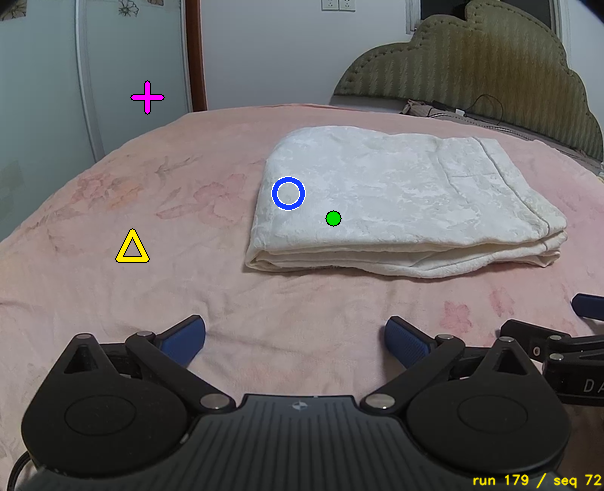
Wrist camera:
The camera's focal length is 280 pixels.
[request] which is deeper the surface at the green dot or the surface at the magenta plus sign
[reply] That would be the surface at the magenta plus sign.
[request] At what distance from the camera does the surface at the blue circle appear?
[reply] The camera is 19.7 cm from the surface at the blue circle.
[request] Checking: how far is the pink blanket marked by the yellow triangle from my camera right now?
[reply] Around 20.9 cm.
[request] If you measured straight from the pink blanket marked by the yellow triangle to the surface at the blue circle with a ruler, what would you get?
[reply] That's roughly 13.8 cm.
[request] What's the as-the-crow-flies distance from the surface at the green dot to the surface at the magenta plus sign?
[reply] roughly 121.1 cm
